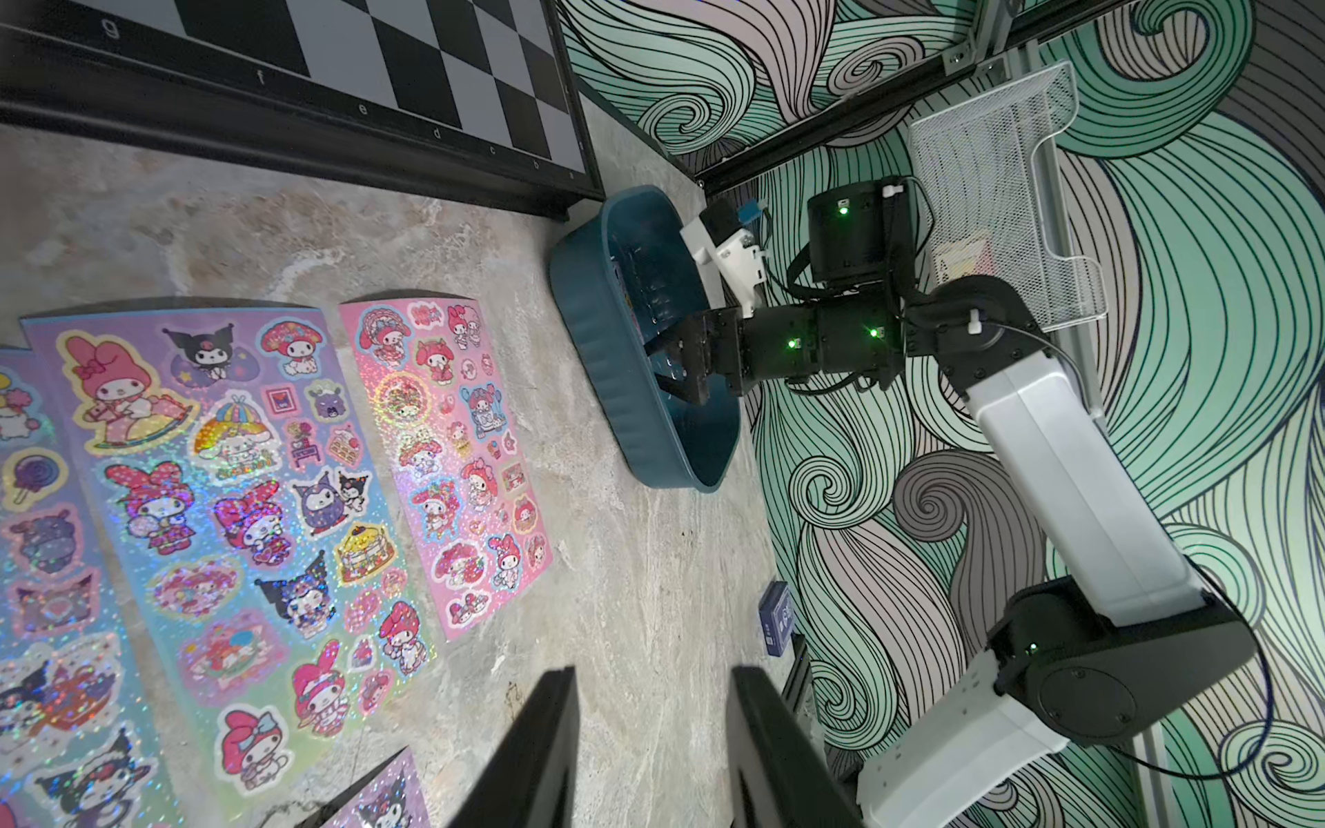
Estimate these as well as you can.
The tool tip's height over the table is 0.179 metres.
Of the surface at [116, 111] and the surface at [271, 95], the surface at [116, 111] is lower.
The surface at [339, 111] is 0.041 metres above the table.
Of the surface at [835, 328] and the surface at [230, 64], the surface at [835, 328] is higher.
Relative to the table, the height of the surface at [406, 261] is 0.000 metres.
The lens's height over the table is 0.235 metres.
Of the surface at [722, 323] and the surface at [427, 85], the surface at [722, 323] is higher.
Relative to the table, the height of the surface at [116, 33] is 0.040 metres.
